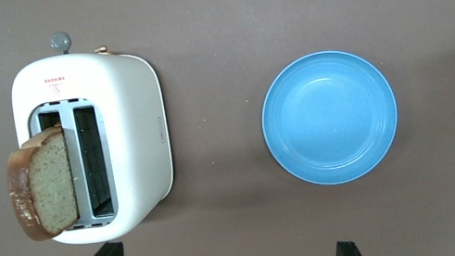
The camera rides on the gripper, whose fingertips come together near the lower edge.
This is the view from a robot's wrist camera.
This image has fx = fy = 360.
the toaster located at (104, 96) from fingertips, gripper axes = Left by 16 cm, up by 6 cm, forward by 24 cm.
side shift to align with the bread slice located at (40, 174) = Left by 20 cm.
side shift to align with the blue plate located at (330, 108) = Right by 13 cm.
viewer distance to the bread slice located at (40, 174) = 36 cm.
